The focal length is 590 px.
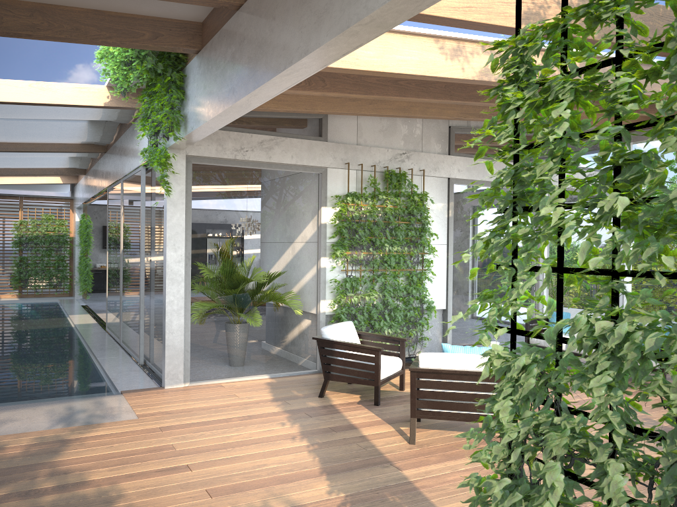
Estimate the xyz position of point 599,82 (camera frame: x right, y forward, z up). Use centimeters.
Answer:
(77, 172, 50)

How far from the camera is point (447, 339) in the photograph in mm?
8528

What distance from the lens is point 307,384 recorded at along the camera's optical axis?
6.89 m

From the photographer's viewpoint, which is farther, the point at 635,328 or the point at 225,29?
the point at 225,29

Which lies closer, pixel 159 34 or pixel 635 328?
pixel 635 328

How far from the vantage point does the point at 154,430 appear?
16.7 feet

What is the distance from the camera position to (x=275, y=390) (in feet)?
21.6

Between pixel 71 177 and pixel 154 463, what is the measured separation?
48.7 feet

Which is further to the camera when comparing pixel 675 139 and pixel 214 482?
pixel 214 482

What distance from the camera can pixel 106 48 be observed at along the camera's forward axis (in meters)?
6.21

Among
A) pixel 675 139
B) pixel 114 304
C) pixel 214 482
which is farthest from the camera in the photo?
pixel 114 304

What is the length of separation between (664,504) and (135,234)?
7.94m

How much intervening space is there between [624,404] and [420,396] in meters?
3.25

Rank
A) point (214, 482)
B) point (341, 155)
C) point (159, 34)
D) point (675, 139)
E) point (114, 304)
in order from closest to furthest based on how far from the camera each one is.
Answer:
1. point (675, 139)
2. point (214, 482)
3. point (159, 34)
4. point (341, 155)
5. point (114, 304)

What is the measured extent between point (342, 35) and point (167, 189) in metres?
3.75

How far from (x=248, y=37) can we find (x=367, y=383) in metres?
3.56

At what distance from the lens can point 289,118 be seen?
7333mm

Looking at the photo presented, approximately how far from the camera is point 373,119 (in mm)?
7890

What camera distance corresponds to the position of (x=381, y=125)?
26.1 ft

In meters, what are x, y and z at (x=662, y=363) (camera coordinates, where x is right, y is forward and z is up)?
(0.85, 1.55, -0.29)

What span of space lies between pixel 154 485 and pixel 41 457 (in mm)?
1120

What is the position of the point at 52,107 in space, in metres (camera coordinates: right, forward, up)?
(-3.87, 7.94, 1.97)

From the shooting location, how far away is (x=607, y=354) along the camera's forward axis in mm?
1649
